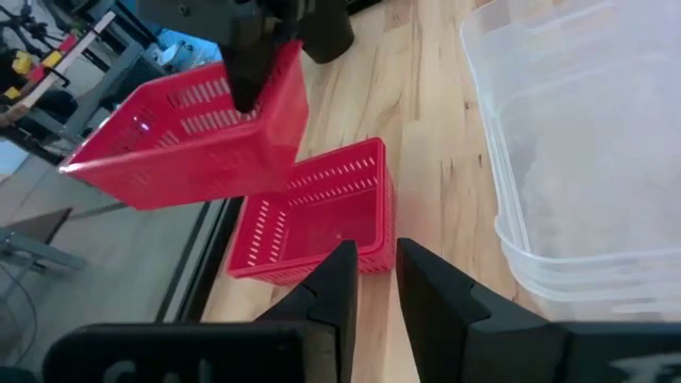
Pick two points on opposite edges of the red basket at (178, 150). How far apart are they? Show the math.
Physical span: about 15.9 cm
Opposite edges: (71, 175), (308, 109)
Span in pixels = sqrt((308 - 71)^2 + (175 - 109)^2) = 246 px
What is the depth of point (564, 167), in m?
0.279
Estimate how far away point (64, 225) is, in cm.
314.6
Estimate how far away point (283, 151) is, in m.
0.216
